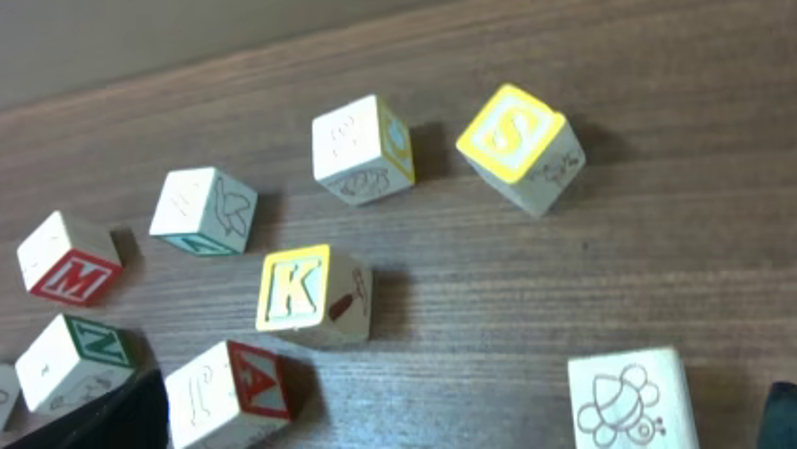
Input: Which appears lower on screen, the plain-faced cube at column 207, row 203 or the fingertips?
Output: In the photo, the fingertips appear lower than the plain-faced cube at column 207, row 203.
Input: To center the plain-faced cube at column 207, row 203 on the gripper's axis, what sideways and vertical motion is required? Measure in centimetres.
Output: Shift 11.0 centimetres to the left and 4.4 centimetres down.
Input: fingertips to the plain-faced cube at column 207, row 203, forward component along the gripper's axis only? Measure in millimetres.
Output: Around 161 millimetres forward.
